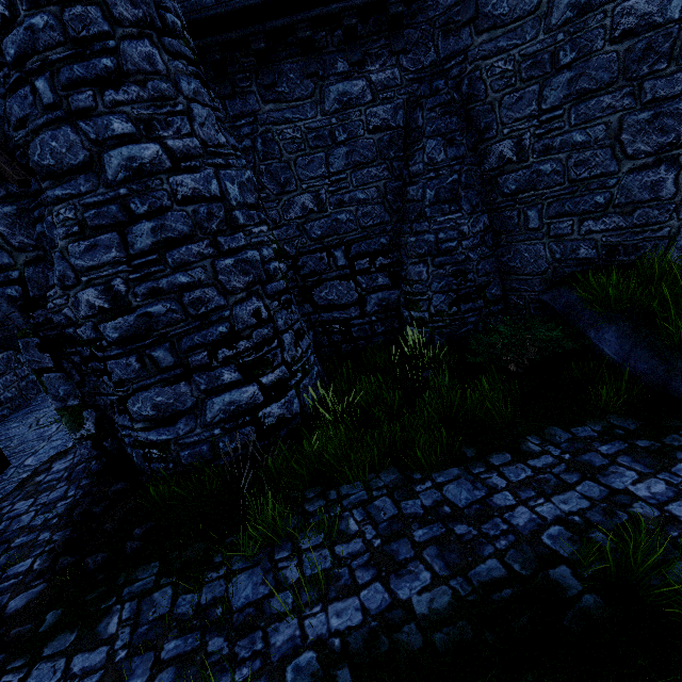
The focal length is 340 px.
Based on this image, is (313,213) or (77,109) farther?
(313,213)

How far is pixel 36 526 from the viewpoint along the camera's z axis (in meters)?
5.57

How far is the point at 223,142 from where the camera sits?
5.99m

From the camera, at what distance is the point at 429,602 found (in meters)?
3.25

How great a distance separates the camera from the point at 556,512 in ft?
12.5

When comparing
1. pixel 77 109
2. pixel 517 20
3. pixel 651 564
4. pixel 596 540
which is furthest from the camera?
pixel 517 20

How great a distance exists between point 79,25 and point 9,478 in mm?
8482

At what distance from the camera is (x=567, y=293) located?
7367 mm

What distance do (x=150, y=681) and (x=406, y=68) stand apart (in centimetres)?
1096

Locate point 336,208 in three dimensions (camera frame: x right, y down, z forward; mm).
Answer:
(-123, -3410, 8766)

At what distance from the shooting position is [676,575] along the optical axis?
2943mm

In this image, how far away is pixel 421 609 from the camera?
10.5 ft

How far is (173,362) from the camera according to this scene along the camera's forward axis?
5.94m

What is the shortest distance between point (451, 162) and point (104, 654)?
31.8 ft

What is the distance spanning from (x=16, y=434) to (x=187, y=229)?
8.90 m

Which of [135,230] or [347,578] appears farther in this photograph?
[135,230]

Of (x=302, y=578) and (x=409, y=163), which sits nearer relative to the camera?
(x=302, y=578)

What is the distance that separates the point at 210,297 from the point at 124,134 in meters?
2.63

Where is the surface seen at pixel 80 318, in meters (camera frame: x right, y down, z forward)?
(-4.35, -0.38, 5.69)

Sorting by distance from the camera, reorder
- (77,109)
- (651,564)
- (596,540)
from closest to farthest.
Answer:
(651,564) < (596,540) < (77,109)

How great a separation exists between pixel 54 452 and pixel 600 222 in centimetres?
1298

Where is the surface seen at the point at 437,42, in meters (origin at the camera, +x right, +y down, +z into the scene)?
(2.14, -6.63, 7.56)

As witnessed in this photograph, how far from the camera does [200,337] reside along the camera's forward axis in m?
5.87
